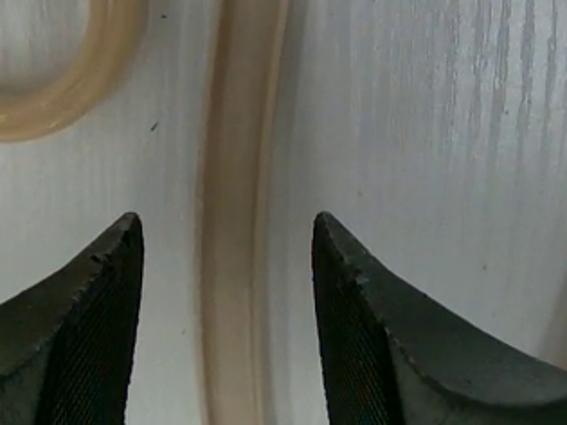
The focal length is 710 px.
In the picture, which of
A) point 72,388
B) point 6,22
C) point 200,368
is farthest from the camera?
point 200,368

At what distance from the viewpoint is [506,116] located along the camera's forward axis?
0.15 m

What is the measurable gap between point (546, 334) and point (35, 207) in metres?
0.12

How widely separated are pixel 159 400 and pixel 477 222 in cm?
9.2

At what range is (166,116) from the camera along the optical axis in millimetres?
157

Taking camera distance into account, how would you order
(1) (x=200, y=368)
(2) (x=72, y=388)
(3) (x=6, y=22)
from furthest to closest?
(1) (x=200, y=368)
(3) (x=6, y=22)
(2) (x=72, y=388)

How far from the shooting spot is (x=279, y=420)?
18.7cm

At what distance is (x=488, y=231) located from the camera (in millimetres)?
164

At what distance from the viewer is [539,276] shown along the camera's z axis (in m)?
0.17

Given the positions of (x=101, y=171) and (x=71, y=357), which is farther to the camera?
(x=101, y=171)

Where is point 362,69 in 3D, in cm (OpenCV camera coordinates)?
(1.7, -3.1, 15.1)

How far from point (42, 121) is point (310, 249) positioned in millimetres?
68

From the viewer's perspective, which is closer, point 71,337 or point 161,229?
point 71,337

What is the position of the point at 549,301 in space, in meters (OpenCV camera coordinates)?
(0.062, 0.020, 0.170)

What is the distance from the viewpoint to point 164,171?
162 mm

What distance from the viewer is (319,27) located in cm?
14.8

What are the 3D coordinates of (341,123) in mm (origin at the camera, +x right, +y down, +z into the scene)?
(13, -20, 156)

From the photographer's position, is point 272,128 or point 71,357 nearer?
point 71,357

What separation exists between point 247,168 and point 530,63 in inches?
2.56

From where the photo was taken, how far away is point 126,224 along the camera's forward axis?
0.13 metres

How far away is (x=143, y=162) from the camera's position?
161 mm

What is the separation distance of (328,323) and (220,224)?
0.169 feet

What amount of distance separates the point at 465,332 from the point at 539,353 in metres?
0.09
